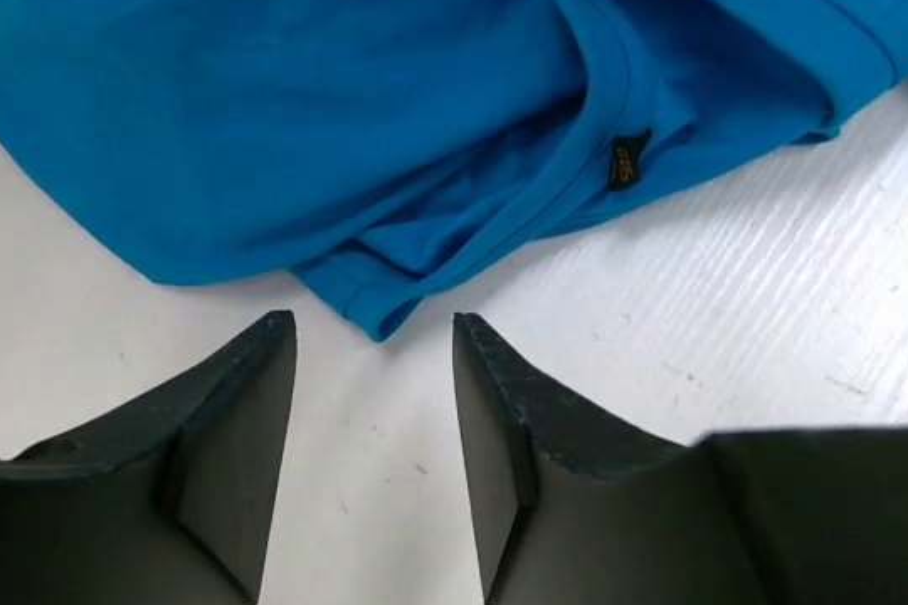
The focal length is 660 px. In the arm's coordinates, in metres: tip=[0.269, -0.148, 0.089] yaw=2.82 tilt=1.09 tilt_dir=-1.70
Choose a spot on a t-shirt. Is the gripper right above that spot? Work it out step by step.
T-shirt: at (365, 68)
Spot straight below the gripper: (458, 338)
Gap right in the picture: about -0.018 m
Gap up in the picture: about 0.083 m
Picture right, in the arm's axes = (cos(yaw), sin(yaw)) = (cos(2.82), sin(2.82)) = (-0.949, 0.316)
Picture up, in the arm's axes = (-sin(yaw), cos(yaw)) = (-0.316, -0.949)
Move = gap right * picture right + gap up * picture up = -0.018 * (-0.949, 0.316) + 0.083 * (-0.316, -0.949) = (-0.009, -0.084) m
Goal = tip + move = (0.269, -0.148) + (-0.009, -0.084) = (0.260, -0.232) m
Length of the move = sqrt((-0.009)^2 + (-0.084)^2) = 0.084 m
Lined up (within 0.02 m)? 0.084 >= 0.02, so no
